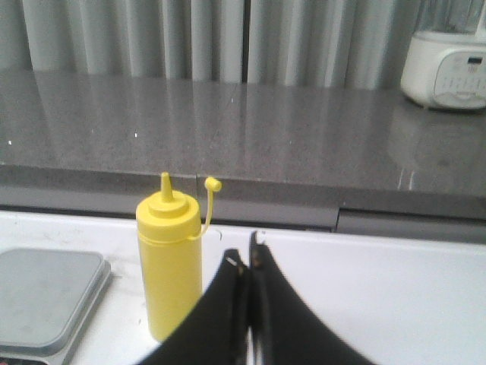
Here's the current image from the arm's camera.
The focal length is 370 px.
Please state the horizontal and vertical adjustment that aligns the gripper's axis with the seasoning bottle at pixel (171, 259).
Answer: 7.1 cm to the left, then 13.0 cm down
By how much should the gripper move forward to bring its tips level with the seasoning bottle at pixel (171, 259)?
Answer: ~20.6 cm
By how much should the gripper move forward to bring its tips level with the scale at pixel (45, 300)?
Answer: ~24.0 cm
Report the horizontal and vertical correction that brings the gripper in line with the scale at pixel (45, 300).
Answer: 21.9 cm to the left, then 20.5 cm down
